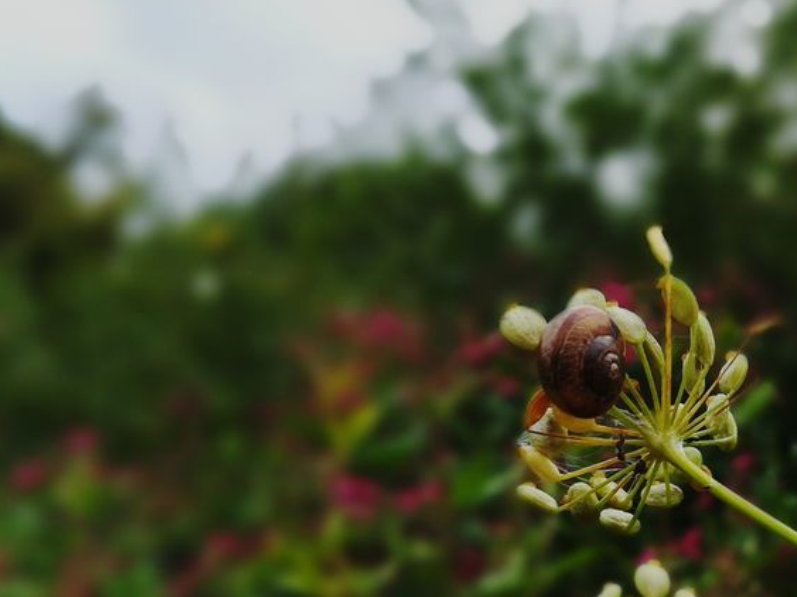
<question>Please verify whether the lens is less than 10 cm from the brown snail shell at (583, 361).</question>
<answer>Nope.</answer>
<question>need distance the flower umbel at (620, 402) to the brown snail shell at (583, 361)</question>
<answer>Somewhere around 1.6 cm.</answer>
<question>Guess how far the flower umbel at (620, 402) is from the lens.</question>
<answer>It's 23.2 cm away.</answer>
